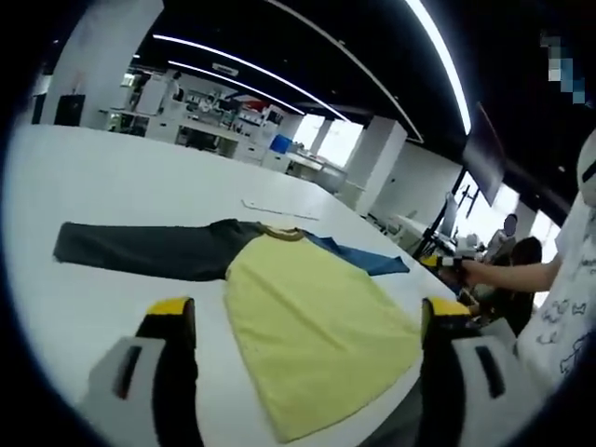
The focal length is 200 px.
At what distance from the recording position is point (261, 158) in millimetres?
2465

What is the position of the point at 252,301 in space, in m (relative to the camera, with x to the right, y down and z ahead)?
(-0.078, 0.120, 0.260)

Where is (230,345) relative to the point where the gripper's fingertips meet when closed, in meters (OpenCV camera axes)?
(-0.086, 0.097, 0.056)

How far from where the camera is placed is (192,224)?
0.350m

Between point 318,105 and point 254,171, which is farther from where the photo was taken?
point 318,105

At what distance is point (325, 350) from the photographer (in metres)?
0.229

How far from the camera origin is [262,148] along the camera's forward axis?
2415 mm

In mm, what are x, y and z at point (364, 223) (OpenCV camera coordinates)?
(310, 29, 1018)

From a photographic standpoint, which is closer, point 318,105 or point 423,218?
point 423,218

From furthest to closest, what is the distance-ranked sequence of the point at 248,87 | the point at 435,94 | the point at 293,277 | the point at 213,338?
the point at 248,87, the point at 435,94, the point at 293,277, the point at 213,338

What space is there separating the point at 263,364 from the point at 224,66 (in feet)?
22.820

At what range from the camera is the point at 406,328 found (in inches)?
13.22

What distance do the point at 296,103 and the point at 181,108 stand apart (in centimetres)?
537.5

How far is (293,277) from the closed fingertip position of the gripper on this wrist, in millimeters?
238

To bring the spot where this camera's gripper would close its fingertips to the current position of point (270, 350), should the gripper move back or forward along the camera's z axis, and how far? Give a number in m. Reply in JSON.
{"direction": "forward", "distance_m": 0.074}

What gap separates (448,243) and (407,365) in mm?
853

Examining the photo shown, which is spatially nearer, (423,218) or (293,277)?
(293,277)

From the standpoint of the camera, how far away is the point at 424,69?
6.258 ft

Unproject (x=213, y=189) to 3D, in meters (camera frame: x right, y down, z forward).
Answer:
(-0.287, -0.090, 0.555)

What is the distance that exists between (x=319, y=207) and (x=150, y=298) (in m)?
0.791

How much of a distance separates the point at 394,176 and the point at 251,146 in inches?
170.82

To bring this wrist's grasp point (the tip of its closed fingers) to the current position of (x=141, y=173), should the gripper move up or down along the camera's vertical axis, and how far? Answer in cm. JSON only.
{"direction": "up", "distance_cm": 18.1}

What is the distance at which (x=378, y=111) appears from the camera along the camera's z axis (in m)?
4.272

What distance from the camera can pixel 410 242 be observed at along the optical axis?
247.6 cm

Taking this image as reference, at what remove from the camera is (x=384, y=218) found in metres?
5.183

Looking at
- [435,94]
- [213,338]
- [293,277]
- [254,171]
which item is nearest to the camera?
[213,338]

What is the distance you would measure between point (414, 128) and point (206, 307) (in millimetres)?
5162
